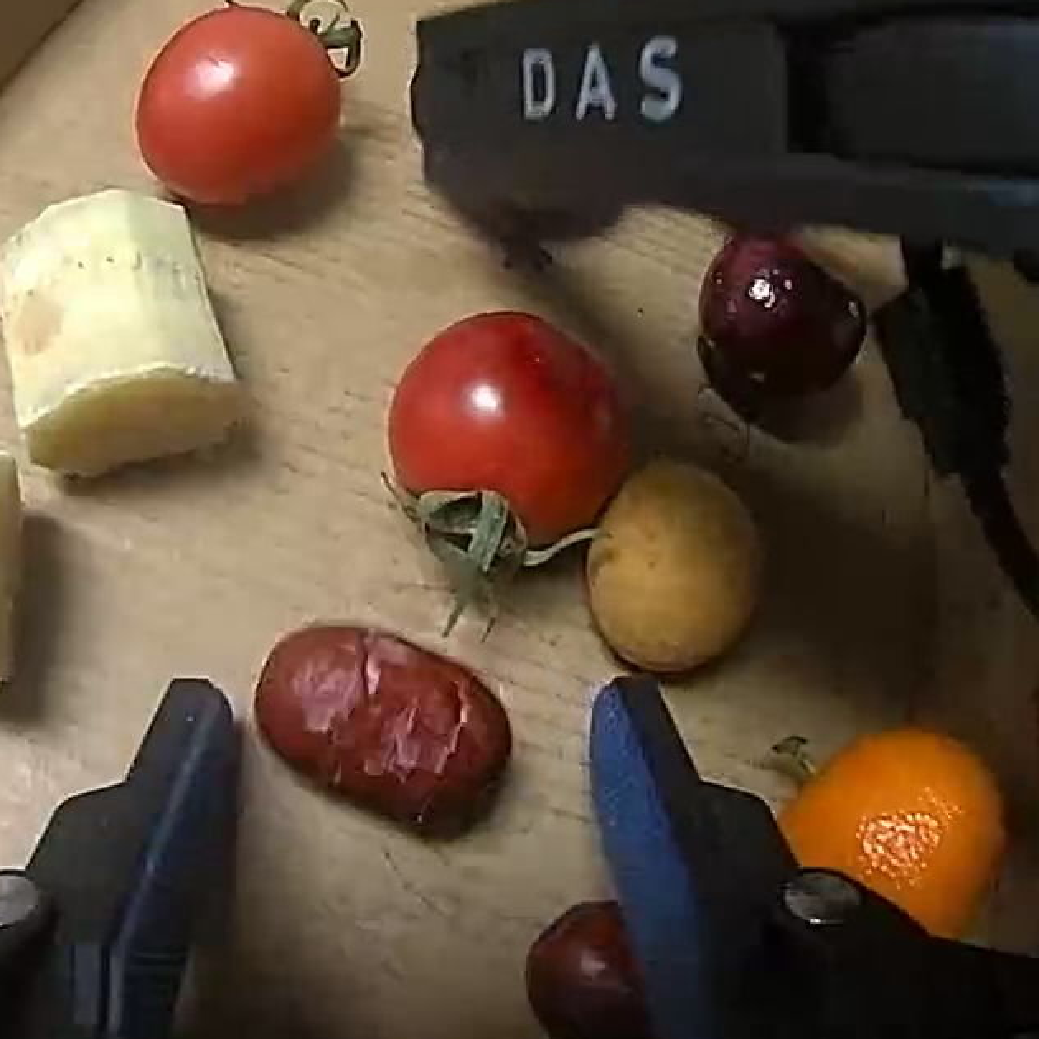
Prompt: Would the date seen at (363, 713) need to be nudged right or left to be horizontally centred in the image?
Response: Right

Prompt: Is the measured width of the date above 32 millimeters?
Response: Nope

